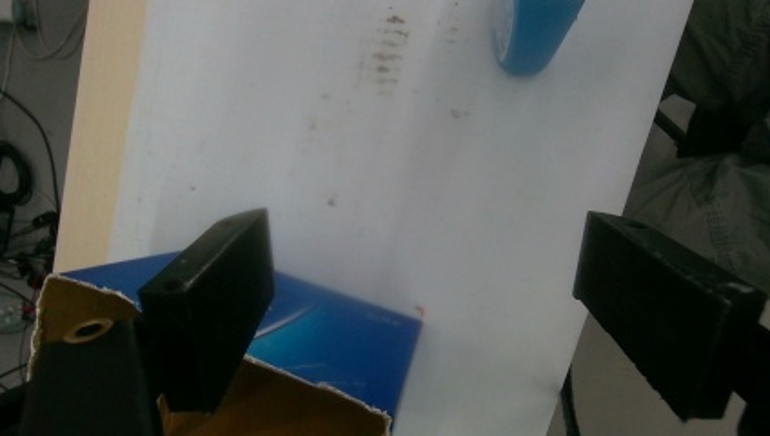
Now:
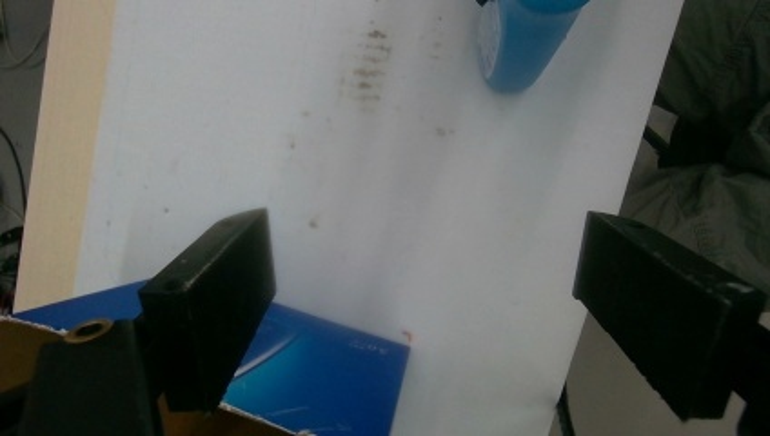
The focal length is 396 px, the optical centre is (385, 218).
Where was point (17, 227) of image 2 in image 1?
[48, 212]
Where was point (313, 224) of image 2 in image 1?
[331, 202]
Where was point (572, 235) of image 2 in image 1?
[582, 215]
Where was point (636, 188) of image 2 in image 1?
[649, 175]
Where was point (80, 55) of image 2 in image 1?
[115, 41]
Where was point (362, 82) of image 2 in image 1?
[380, 66]
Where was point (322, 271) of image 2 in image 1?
[339, 248]
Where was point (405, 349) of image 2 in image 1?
[418, 323]
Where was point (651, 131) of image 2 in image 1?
[667, 120]
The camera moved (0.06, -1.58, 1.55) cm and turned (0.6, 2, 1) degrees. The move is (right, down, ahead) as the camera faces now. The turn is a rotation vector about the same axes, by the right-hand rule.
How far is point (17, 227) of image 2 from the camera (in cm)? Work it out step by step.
Same point in image 1: (48, 212)
Lens distortion: small
With the camera's turn undone = (48, 212) rotated by (-0.6, -2, -1) degrees = (23, 222)
Disparity in x = 23 − 17 = 6 px, too small to triangulate
Depth by eye ≈ 121.2 cm
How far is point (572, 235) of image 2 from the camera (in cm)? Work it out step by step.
Same point in image 1: (582, 215)
Lens distortion: small
With the camera's turn undone = (582, 215) rotated by (-0.6, -2, -1) degrees = (565, 216)
Disparity in y = 216 − 235 = -19 px
Pixels from centre = 216 − 218 = -2 px
Depth = (focal length × move down − pixels from centre × move ahead) / disparity = (396 × (-1.58) − (-2) × 1.55) / (-19) = (-625.68 − (-3.1)) / (-19) = -622.58 / (-19) = 32.8 cm
